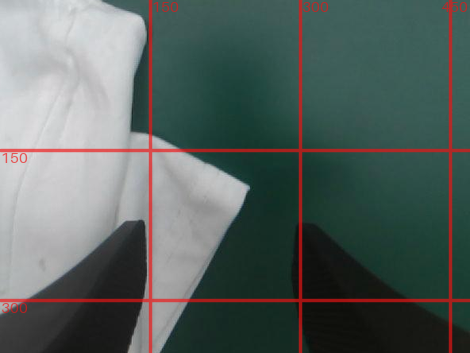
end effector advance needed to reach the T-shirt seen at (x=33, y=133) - 5.6 centimeters.
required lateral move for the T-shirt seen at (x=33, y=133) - Left.
